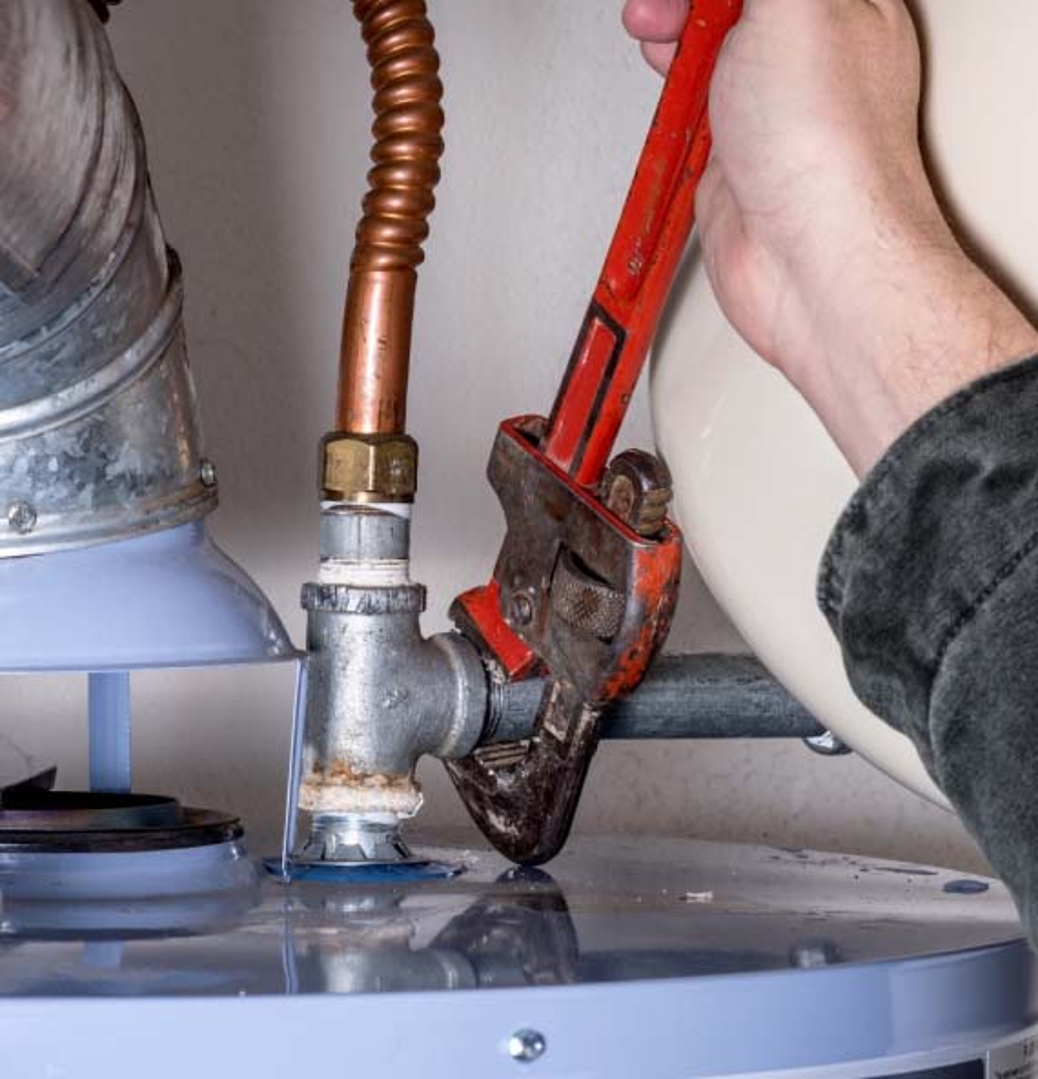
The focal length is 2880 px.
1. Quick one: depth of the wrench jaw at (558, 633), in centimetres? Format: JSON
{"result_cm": 83.2}
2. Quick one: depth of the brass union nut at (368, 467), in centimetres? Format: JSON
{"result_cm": 85.6}
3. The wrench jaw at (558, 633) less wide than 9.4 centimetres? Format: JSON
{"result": true}
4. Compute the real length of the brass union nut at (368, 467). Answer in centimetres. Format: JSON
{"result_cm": 2.9}
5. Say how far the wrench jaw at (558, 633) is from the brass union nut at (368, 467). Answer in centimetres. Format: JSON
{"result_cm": 7.8}
